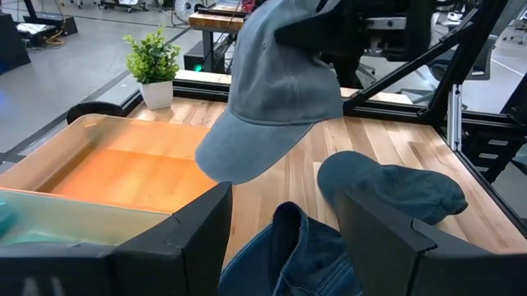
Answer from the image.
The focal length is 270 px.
### Am I, at my fingertips, closer than 3 in to the cap near (276, 91)? Return a boolean.
False

